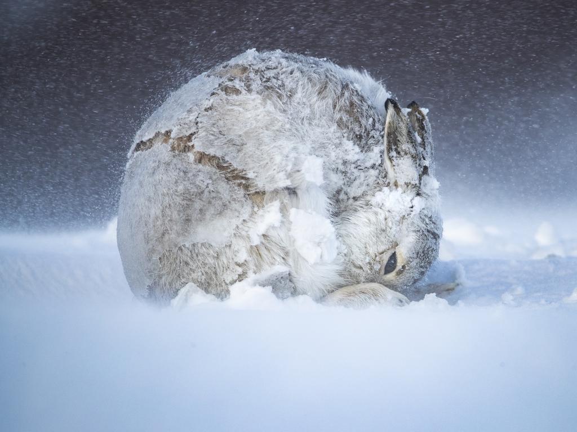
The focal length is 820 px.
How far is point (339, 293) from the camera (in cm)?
75.6
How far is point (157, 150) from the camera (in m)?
0.760
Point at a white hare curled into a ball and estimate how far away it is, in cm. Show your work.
Position in the image: (282, 186)
Edges: (122, 190), (436, 181)
Span in the image = √((436 - 122)² + (190 - 181)²) = 314 px
Physical span ≈ 29.0 cm
Distance from the camera = focal length × physical span / span in the image = 820 × 29.0 / 314 = 75.7 cm
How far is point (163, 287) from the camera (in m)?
0.762
